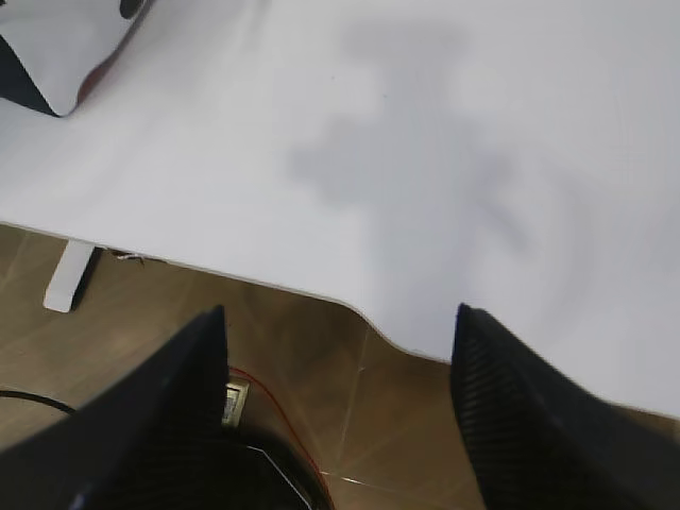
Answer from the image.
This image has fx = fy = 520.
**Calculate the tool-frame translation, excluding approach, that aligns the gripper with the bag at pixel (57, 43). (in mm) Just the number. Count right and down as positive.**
-202, -42

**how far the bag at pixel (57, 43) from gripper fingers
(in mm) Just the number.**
383

